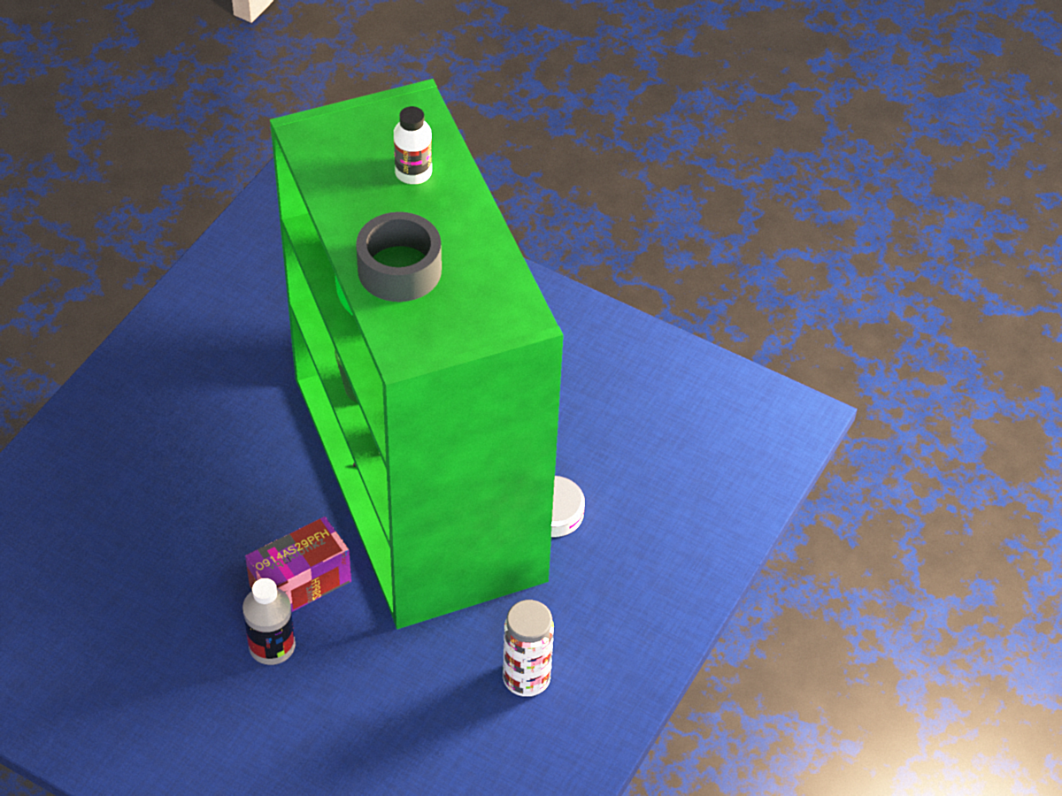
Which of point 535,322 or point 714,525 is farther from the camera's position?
point 714,525

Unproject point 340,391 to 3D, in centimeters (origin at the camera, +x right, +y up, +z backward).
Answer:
(-25.6, 0.9, -287.9)

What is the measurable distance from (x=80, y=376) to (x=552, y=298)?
2.322ft

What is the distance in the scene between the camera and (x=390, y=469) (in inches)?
101.61

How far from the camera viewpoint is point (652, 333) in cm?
319.5

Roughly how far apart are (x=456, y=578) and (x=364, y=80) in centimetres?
187.5

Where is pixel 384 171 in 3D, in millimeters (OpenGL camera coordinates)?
(-181, 281, -2657)

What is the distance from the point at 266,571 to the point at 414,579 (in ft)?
0.657

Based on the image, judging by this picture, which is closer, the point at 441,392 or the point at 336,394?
the point at 441,392

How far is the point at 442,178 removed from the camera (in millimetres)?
2652

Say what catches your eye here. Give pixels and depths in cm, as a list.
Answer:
- bottle (412, 146): 259.2 cm

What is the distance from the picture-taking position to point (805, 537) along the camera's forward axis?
12.403 feet

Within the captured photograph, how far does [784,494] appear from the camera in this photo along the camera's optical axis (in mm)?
3022

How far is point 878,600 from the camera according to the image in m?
3.703

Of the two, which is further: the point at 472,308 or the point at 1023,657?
the point at 1023,657

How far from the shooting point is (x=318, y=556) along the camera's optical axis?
2844mm

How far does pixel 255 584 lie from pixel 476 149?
177.7 centimetres

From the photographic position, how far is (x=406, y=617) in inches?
112.46
